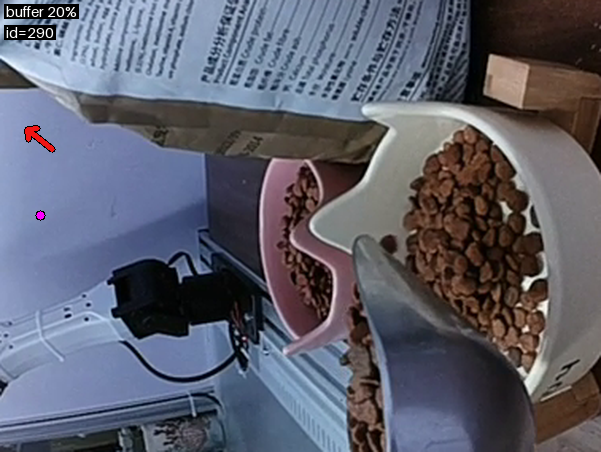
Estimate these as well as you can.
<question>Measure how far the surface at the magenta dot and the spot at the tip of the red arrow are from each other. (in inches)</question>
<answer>5.1 in</answer>
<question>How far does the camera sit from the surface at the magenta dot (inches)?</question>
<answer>30.2 in</answer>
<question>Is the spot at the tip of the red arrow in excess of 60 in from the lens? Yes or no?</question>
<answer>No</answer>
